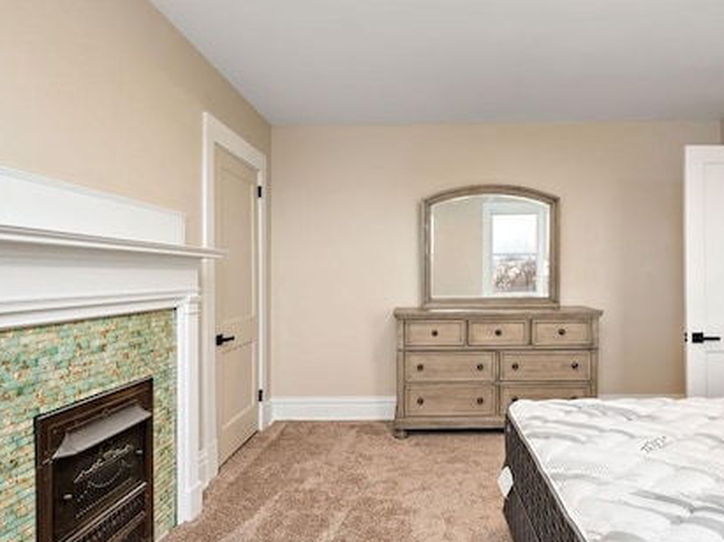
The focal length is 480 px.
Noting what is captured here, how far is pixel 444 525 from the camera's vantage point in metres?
2.25

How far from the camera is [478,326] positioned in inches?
139

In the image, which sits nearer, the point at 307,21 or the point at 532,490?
the point at 532,490

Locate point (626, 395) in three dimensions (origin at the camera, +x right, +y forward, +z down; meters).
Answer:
(2.24, 3.81, 1.05)

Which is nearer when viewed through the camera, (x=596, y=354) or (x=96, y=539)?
(x=96, y=539)

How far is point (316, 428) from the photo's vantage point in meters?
3.86

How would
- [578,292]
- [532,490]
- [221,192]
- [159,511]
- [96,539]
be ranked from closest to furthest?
[532,490], [96,539], [159,511], [221,192], [578,292]

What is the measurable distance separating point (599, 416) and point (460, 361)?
1811 millimetres

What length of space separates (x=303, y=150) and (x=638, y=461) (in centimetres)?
355

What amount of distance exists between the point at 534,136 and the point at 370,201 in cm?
148

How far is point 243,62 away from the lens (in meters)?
3.01

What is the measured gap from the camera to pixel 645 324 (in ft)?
12.5

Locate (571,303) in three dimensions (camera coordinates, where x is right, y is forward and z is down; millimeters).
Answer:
(1767, 3866, 277)

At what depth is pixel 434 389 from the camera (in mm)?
3540

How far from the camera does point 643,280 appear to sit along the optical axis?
12.5 ft

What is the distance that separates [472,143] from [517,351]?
1.78 metres

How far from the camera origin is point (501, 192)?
13.0 ft

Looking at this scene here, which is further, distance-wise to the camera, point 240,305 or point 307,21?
point 240,305

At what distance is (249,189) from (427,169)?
145 cm

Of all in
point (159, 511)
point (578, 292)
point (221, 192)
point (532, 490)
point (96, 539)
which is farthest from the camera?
point (578, 292)

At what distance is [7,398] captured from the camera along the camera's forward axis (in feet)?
4.93

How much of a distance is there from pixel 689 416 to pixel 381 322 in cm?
264

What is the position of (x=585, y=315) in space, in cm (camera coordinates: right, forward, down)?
(166, 340, 34)
